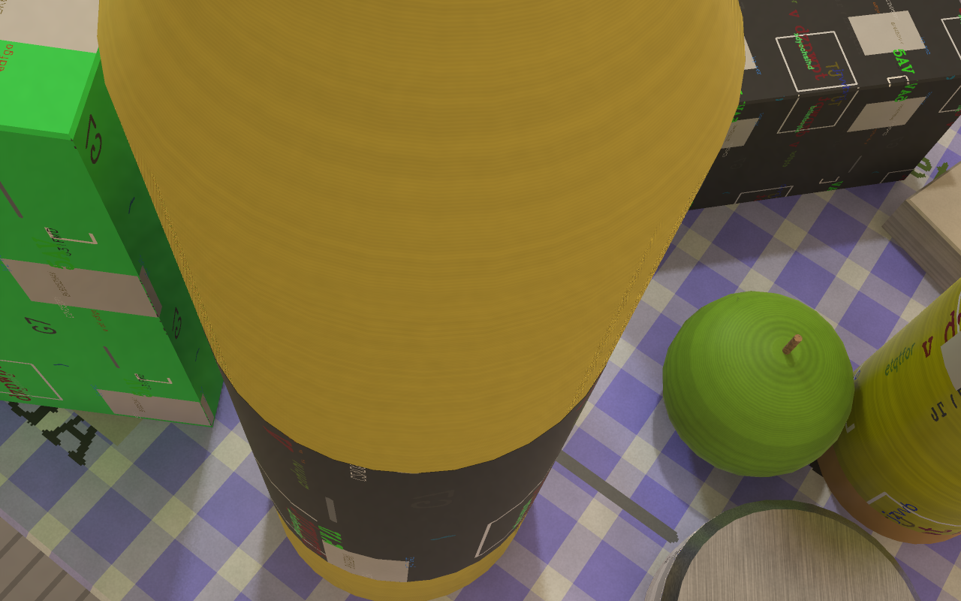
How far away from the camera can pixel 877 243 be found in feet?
1.326

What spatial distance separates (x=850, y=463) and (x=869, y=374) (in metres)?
0.032

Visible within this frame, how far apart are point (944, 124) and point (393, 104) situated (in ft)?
1.096

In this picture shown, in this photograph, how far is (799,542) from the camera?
1.027ft

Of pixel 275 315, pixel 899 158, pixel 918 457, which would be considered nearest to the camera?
pixel 275 315

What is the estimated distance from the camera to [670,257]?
0.393 metres

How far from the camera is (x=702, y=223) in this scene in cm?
40.1

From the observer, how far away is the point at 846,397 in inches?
12.66

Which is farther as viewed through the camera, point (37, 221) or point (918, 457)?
point (918, 457)

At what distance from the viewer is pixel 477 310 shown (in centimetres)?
12.6

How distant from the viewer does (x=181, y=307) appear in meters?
0.286

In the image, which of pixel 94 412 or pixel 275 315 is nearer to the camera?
pixel 275 315

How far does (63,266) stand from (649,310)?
216 mm

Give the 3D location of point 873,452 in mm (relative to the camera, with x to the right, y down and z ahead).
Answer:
(126, 49, 324)

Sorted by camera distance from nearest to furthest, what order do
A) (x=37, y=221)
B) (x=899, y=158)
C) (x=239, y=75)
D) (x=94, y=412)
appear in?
(x=239, y=75), (x=37, y=221), (x=94, y=412), (x=899, y=158)

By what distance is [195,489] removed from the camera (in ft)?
1.113

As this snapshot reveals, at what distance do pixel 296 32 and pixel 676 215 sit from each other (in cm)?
5.7

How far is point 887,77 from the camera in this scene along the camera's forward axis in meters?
0.349

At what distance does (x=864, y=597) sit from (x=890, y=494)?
0.038m

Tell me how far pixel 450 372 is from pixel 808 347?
0.672ft

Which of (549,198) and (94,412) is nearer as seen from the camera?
(549,198)

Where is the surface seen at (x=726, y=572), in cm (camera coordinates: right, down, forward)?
(7.5, 8.2, 30.7)

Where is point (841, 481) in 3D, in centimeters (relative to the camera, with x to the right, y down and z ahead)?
(12.5, 6.3, 34.9)
